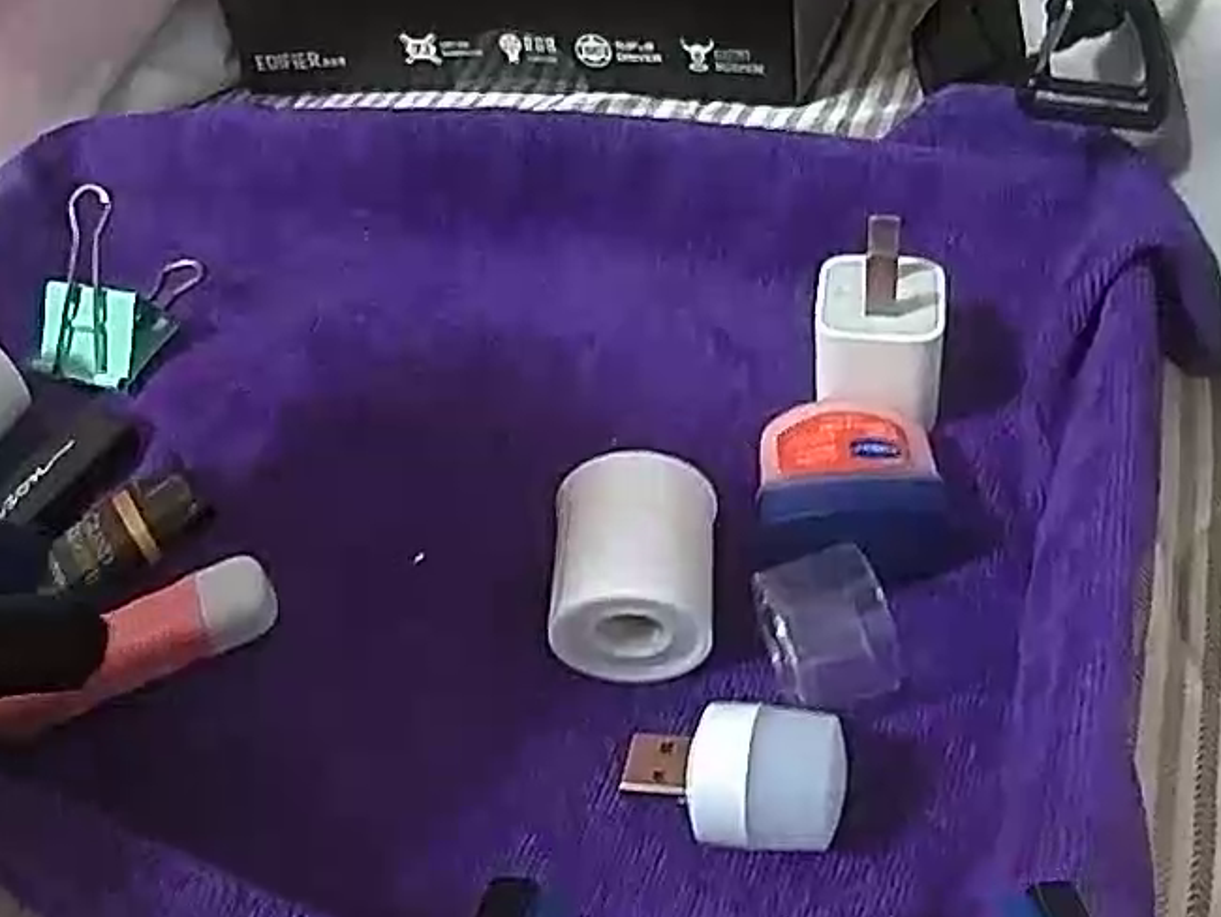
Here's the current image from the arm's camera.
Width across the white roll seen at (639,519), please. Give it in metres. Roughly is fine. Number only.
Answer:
0.03
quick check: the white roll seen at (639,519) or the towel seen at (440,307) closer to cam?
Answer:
white roll
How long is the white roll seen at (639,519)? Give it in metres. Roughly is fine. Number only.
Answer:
0.04
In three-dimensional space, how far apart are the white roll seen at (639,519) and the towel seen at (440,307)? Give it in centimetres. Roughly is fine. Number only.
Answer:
12
